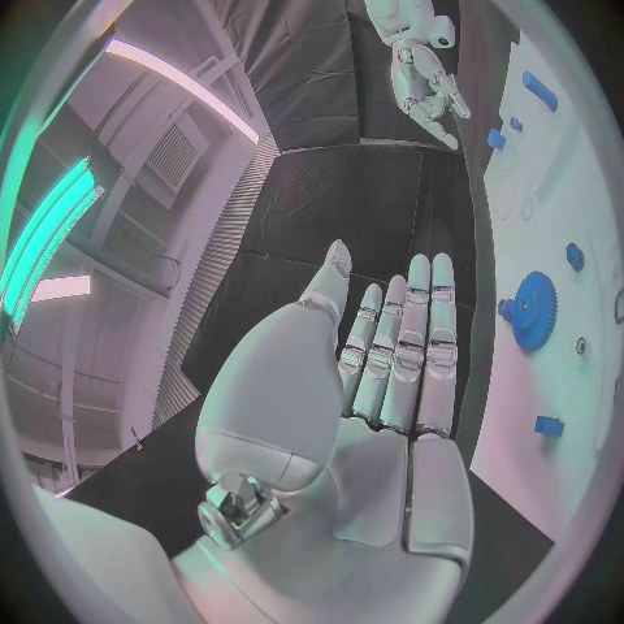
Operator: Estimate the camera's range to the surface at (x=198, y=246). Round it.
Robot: I'd say 53 inches.
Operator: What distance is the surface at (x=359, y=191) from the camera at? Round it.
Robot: About 33 inches.
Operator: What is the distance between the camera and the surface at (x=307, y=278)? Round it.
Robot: The surface at (x=307, y=278) sits about 32 inches away.
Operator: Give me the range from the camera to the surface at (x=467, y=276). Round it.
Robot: Its depth is about 22 inches.
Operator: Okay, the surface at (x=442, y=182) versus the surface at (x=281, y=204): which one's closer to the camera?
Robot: The surface at (x=442, y=182) is closer.
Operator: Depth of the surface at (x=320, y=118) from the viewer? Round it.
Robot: About 37 inches.
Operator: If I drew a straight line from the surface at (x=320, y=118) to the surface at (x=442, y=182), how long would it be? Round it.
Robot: Somewhere around 34 inches.
